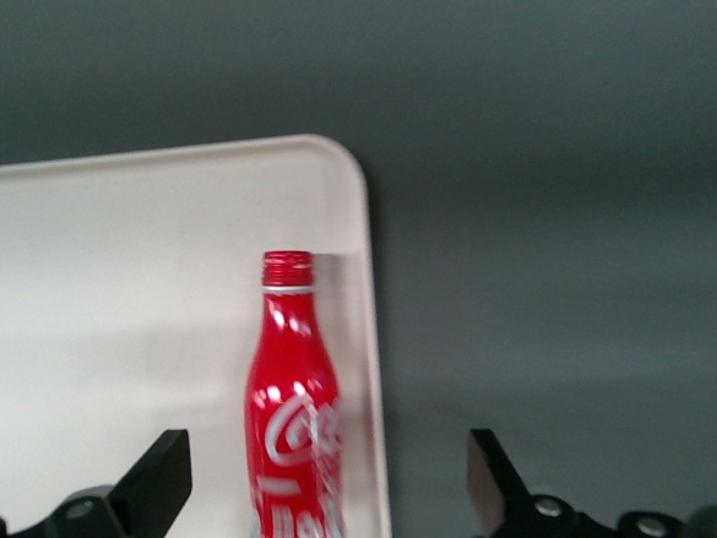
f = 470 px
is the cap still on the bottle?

Yes, the bottle has its cap on.

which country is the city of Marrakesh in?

Marrakesh is in Morocco.

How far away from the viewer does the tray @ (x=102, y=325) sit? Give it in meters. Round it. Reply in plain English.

The distance from the camera to the tray @ (x=102, y=325) is 0.30m.

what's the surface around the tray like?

plain dark grey surface

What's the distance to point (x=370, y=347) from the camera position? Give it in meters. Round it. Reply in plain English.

Looking through the camera, point (x=370, y=347) is about 0.29m away.

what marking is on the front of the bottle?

It has pale, curly script lettering starting with a large C.

